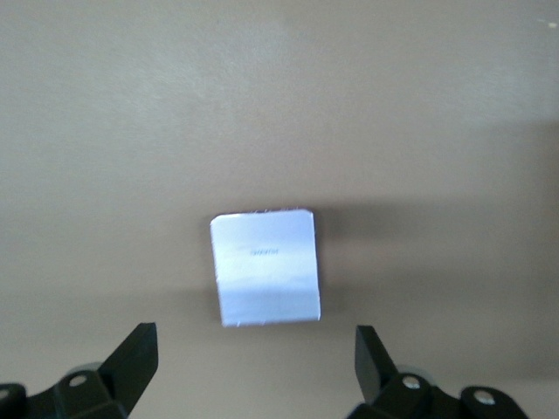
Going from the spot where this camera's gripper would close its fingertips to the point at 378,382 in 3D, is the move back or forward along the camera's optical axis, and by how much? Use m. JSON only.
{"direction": "back", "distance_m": 0.049}

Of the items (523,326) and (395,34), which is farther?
(523,326)

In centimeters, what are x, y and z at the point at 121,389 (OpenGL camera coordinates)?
(-5.6, -6.2, -11.7)

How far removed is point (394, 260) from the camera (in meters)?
0.266

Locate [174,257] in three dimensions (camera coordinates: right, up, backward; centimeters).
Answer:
(-8.3, -3.6, -25.9)

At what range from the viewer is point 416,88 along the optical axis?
24.5 centimetres

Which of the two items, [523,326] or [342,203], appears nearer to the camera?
[342,203]

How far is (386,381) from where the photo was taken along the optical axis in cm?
11.2

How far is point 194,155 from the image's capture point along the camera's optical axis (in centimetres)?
24.8

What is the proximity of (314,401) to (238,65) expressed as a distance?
0.274 meters

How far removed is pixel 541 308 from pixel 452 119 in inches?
6.91

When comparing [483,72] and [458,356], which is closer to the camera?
[483,72]

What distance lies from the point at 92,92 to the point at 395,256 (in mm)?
255

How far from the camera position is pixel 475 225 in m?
0.264

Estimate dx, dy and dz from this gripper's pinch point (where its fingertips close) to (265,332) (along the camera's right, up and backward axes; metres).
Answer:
(-0.003, -0.038, -0.108)

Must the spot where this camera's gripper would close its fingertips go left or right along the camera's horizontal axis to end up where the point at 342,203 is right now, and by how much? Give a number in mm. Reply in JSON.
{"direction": "right", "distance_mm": 57}

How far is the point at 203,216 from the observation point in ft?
0.837

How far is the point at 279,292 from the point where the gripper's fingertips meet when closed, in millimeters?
84

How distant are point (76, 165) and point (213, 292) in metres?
0.139

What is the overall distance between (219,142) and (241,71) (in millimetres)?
53

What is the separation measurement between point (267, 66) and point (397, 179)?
0.127 meters

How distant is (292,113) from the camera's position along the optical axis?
0.245 m

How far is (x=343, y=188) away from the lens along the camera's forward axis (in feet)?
0.837

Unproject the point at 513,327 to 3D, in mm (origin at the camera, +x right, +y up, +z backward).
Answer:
(193, -98, -279)

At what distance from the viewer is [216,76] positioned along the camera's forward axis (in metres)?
0.239
